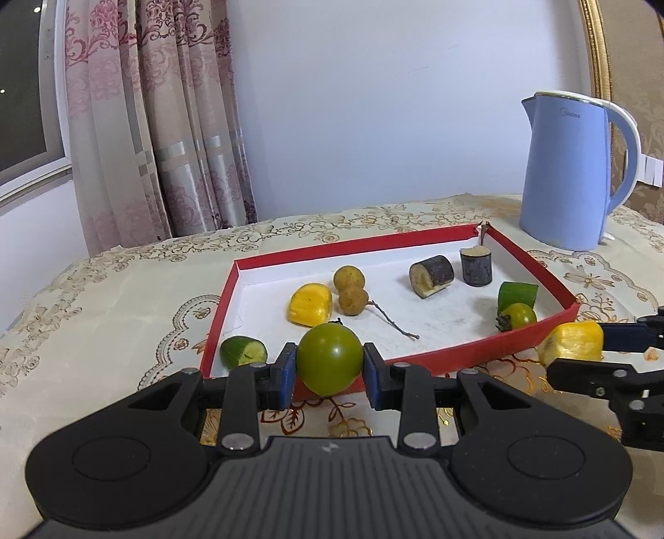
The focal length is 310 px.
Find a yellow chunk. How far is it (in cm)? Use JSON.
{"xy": [310, 307], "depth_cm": 27.2}
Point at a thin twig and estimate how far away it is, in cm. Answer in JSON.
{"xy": [374, 304], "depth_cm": 28.3}
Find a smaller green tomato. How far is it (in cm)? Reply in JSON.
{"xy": [519, 315], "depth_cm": 21.2}
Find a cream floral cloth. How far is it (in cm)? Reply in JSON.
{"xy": [125, 317], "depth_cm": 32.7}
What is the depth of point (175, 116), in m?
0.693
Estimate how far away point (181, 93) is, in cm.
69.3
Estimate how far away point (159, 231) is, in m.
0.759
